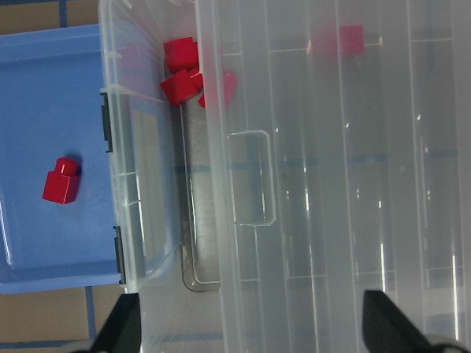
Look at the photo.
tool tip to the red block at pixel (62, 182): 0.38 m
